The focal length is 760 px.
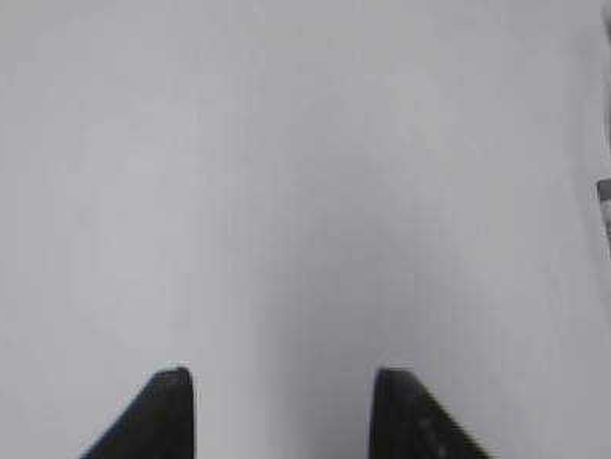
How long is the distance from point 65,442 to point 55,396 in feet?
0.077

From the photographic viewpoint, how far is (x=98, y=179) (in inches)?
15.58

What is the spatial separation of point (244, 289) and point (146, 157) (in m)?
0.087

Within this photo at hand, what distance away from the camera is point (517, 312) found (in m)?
0.397

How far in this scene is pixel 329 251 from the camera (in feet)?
1.299

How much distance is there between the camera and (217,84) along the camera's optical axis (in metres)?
0.404

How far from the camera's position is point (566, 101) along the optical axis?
41.1 centimetres

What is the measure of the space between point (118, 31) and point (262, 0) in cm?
7.9

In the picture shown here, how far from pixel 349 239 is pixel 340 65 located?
3.68 inches

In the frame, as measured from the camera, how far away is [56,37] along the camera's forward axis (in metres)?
0.403

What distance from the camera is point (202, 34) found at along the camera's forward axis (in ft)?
1.335

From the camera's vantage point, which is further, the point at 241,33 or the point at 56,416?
the point at 241,33

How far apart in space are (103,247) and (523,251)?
0.217 metres

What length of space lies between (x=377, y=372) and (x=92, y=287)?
0.500 feet

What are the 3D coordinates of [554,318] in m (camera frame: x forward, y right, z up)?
(0.397, 0.126, -0.045)

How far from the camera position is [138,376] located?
0.385m

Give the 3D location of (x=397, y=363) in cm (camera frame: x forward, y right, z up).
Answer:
(39.1, 4.7, -6.8)

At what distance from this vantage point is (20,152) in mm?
396

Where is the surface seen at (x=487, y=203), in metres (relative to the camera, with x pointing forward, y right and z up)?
(0.403, 0.094, 0.013)
